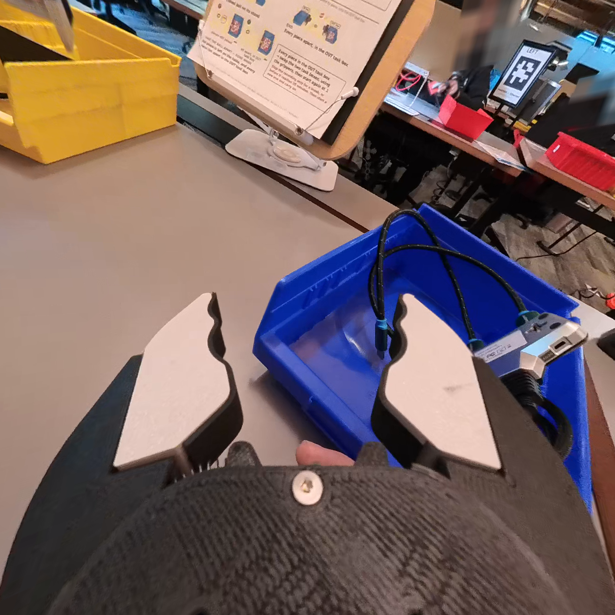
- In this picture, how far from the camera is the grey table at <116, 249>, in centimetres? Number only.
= 27.9
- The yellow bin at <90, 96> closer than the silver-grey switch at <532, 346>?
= no
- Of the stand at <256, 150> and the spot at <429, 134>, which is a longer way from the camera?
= spot at <429, 134>
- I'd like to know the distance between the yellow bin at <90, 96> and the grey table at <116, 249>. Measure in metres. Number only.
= 0.226
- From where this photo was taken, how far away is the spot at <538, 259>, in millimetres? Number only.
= 2549
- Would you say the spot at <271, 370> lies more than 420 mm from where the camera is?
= no
